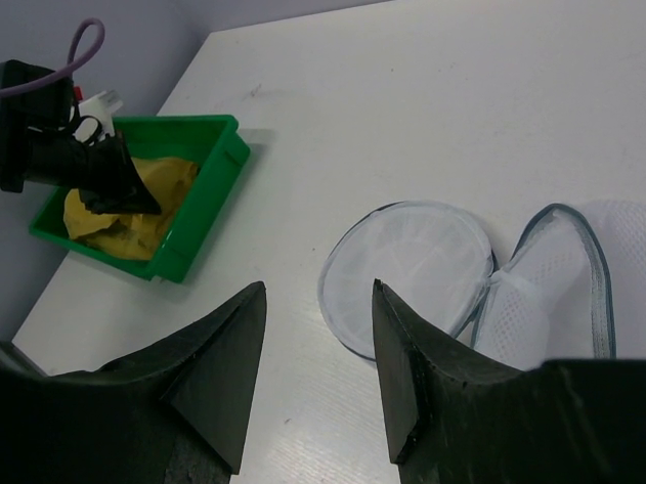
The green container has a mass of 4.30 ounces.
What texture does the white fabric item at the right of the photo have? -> The white fabric has a fine, perforated mesh texture.
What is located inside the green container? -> A crumpled yellow item
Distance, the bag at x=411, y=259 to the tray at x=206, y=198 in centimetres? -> 29.0
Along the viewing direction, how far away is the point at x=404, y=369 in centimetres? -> 8.1
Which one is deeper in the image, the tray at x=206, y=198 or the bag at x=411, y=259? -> tray
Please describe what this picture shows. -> The picture shows a white table viewed from above a dark gripper, with a white mesh item with dark trim on the right and, on the left, a second robotic gripper reaching into a green container that holds yellow material.
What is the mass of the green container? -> The mass of the green container is 4.30 ounces.
